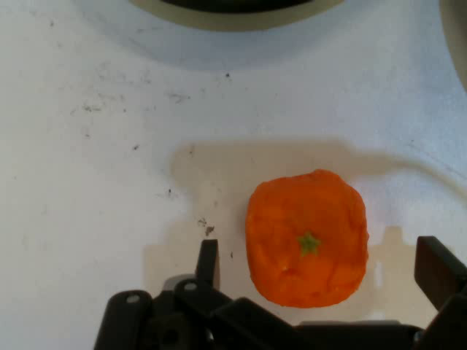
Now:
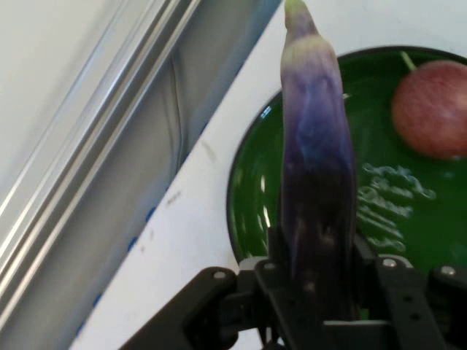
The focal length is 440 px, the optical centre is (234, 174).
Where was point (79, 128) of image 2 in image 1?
out of view
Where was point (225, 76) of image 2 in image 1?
out of view
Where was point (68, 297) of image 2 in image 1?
out of view
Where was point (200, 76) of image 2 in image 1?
out of view
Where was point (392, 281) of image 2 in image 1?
on the gripper
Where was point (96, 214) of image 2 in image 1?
out of view
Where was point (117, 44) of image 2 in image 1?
out of view
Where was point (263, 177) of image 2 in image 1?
out of view
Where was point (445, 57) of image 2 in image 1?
out of view
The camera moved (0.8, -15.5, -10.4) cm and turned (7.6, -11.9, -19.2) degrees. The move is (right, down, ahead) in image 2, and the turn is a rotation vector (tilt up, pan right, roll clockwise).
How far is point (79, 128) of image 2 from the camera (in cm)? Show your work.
Match in image 1: out of view, so can't triangulate
Depth by eye ≈ 47.8 cm
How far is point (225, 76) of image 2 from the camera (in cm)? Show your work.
Match in image 1: out of view, so can't triangulate
Depth by eye ≈ 75.9 cm
